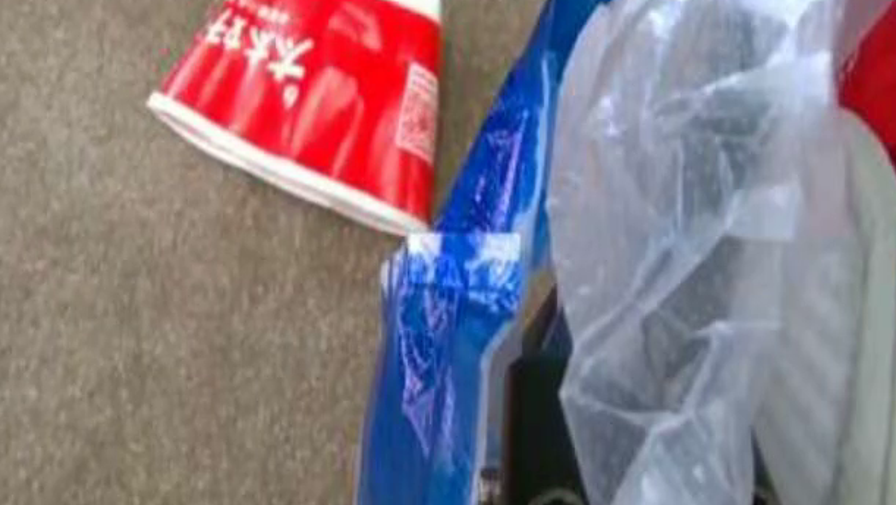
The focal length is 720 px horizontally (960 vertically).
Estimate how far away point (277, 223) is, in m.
0.395
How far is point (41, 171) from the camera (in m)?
0.380
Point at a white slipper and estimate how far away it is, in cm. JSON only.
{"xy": [868, 300], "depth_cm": 11.2}
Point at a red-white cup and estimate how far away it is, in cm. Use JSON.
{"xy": [313, 91], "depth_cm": 38.3}
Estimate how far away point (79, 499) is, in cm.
33.8
